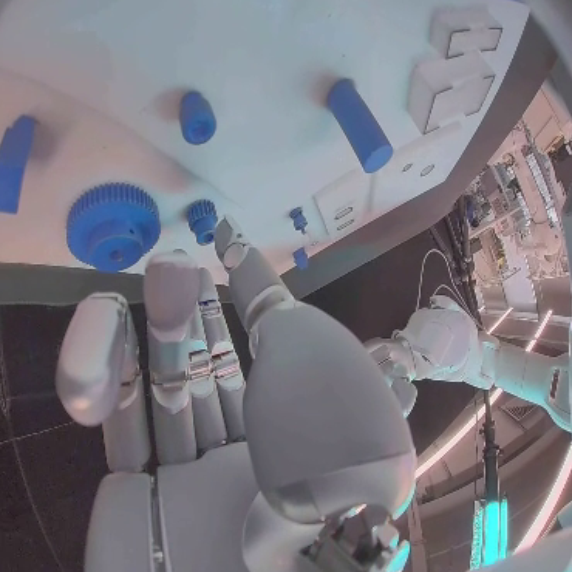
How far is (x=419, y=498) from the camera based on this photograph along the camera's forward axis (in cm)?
214.2

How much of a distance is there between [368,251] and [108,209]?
1.910 ft

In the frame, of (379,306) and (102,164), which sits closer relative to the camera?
(102,164)

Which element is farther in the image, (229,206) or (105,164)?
(229,206)

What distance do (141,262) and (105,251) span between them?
0.069 metres

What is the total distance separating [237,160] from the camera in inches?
4.29

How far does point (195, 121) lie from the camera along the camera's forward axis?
6.2cm

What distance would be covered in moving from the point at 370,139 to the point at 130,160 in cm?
11.6

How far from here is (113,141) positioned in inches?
2.71

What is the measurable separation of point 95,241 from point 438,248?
0.928 metres

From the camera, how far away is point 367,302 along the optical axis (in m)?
0.797

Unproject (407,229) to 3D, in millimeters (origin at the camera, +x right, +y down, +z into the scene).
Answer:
(329, -128, 514)

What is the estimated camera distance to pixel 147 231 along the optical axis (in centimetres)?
11.5

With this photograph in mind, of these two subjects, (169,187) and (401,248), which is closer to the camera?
(169,187)

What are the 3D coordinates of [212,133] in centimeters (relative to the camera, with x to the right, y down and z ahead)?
(-2.7, -4.7, 6.9)

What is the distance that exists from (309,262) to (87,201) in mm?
366

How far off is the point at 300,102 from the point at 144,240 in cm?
11.5

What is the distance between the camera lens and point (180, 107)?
0.066 m

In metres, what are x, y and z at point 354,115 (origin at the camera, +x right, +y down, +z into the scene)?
(0.033, -0.065, 0.086)

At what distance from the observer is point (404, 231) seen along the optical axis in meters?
0.520

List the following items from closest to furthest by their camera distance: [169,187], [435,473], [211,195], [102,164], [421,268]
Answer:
[102,164] → [169,187] → [211,195] → [421,268] → [435,473]

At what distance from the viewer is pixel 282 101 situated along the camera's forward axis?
0.087 metres

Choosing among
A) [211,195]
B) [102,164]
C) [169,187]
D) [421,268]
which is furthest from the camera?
[421,268]
